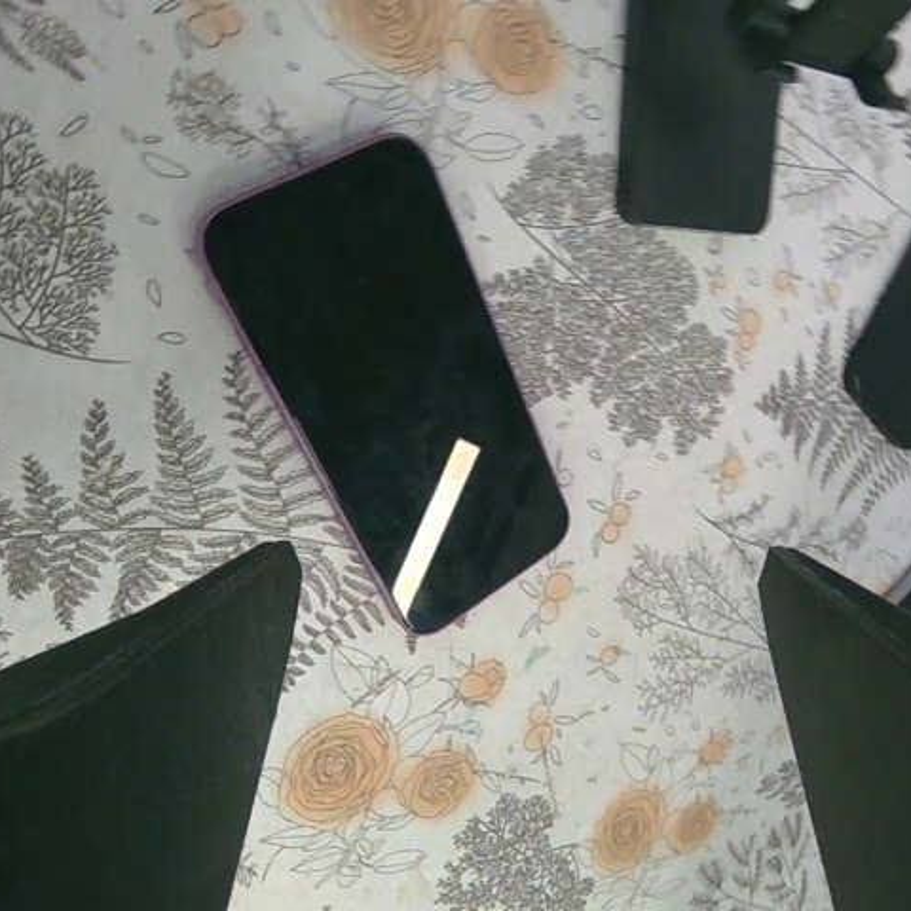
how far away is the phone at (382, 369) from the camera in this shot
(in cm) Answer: It's about 24.0 cm away.
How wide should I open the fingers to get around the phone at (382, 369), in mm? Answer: 68 mm
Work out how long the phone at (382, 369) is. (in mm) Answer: It measures roughly 143 mm.
